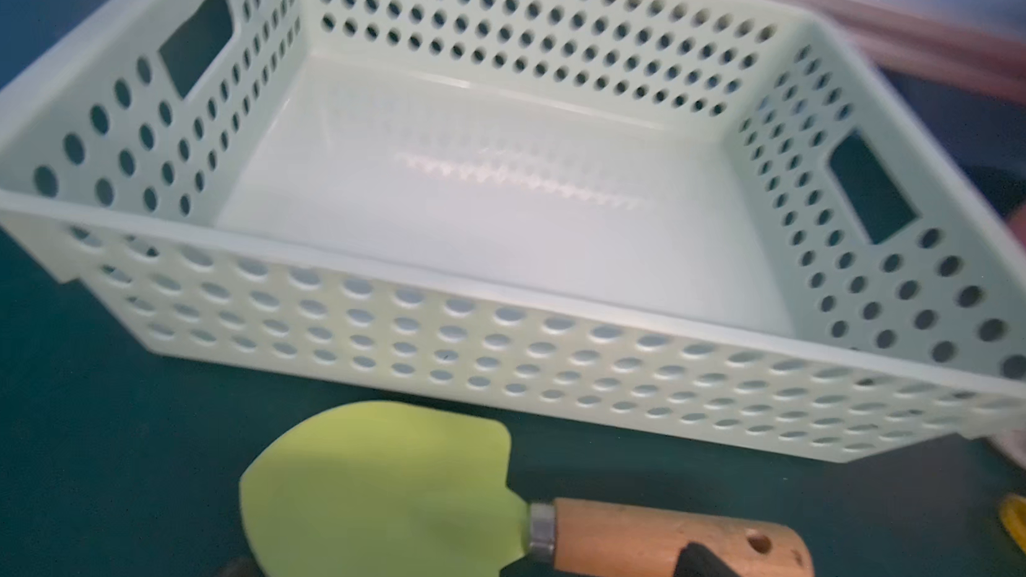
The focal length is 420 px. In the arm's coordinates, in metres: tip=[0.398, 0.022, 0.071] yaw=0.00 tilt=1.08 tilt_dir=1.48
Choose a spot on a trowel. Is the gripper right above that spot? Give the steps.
Trowel: pixel (386, 520)
Where the gripper would land: (433, 573)
Error right in the picture ~ -0.017 m
Error up in the picture ~ 0.015 m
Picture right, in the arm's axes = (cos(yaw), sin(yaw)) = (cos(0.00), sin(0.00)) = (1.000, 0.000)
Picture up, in the arm's axes = (-sin(yaw), cos(yaw)) = (0.000, 1.000)
Move = error right * picture right + error up * picture up = -0.017 * (1.000, 0.000) + 0.015 * (0.000, 1.000) = (-0.017, 0.015) m
Goal = tip + move = (0.398, 0.022) + (-0.017, 0.015) = (0.381, 0.037) m
Length of the move = sqrt((-0.017)**2 + 0.015**2) = 0.023 m
Lined up (within 0.02 m)? 0.023 >= 0.02, so no
